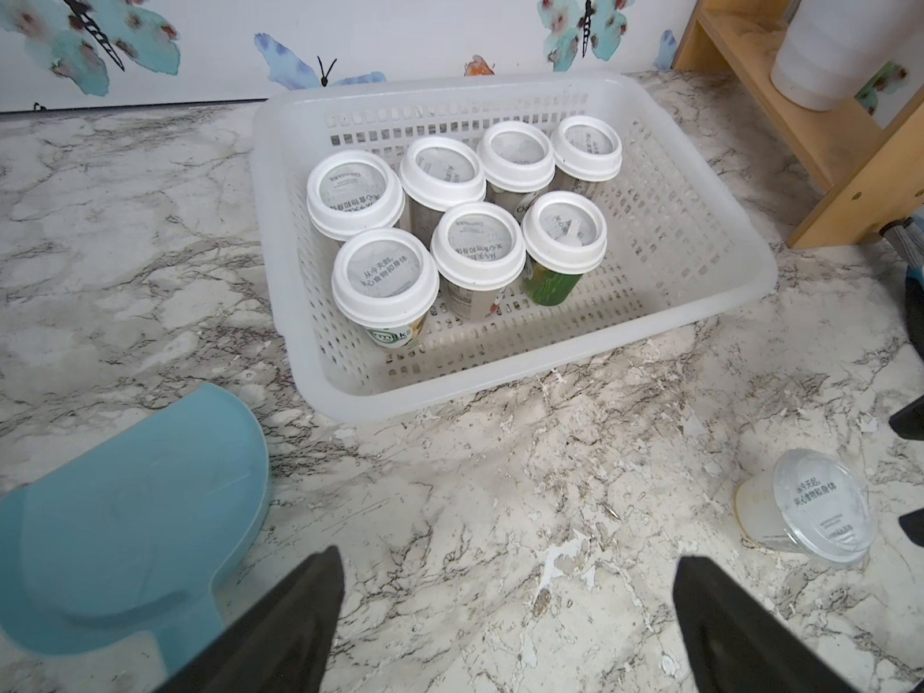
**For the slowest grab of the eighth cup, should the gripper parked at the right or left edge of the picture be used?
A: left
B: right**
A

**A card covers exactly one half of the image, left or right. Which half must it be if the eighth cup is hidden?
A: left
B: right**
B

